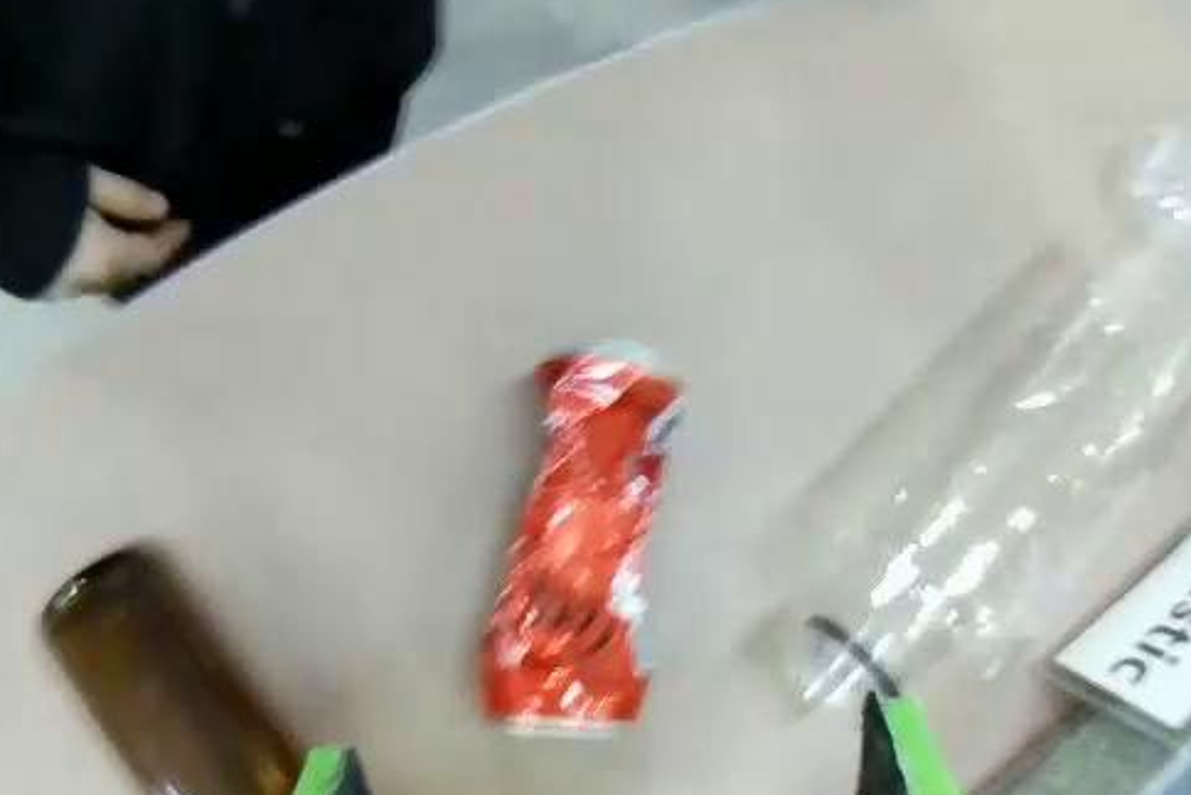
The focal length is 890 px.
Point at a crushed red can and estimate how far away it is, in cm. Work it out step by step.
Position in the image: (559, 655)
Endpoints: (559, 727), (602, 346)
Size in the image = sqrt((602 - 559)^2 + (727 - 346)^2) = 383 px
True size ≈ 11.9 cm
Depth = focal length * true size / size in the image = 890 * 11.9 / 383 = 27.7 cm
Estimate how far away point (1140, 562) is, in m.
0.342
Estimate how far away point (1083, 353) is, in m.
0.350
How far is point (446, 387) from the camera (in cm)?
32.1
